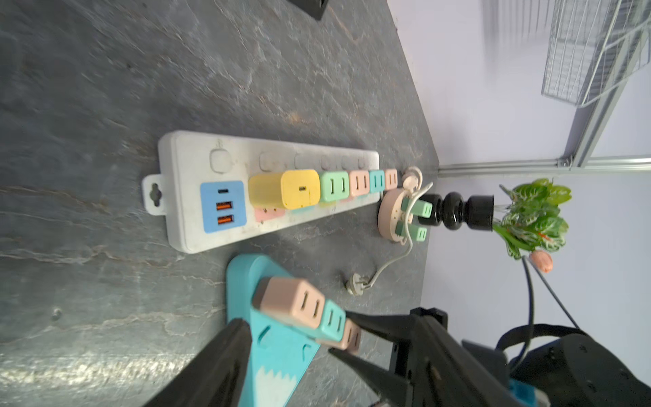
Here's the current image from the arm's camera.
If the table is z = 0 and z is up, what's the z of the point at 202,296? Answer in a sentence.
Its height is 0.0 cm.
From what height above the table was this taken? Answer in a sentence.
It's 19.6 cm up.
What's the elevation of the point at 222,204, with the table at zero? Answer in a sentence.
It's 2.7 cm up.
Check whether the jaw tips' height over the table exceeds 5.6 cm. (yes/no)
Yes
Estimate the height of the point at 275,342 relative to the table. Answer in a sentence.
It's 5.0 cm up.
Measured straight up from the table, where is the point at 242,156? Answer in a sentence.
It's 2.9 cm up.
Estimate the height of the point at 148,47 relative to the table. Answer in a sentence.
Its height is 0.0 cm.
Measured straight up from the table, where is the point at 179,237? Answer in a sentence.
Its height is 2.4 cm.
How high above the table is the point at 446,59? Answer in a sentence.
Its height is 7.5 cm.
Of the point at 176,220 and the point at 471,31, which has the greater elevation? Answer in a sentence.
The point at 471,31 is higher.
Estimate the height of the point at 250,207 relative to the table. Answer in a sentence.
It's 2.9 cm up.
